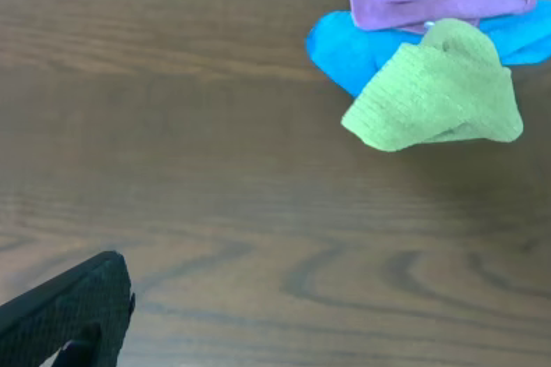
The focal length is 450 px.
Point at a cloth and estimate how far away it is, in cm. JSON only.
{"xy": [437, 98], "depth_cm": 41.0}
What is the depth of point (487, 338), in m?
0.397
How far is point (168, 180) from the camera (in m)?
0.439
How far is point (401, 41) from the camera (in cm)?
50.2
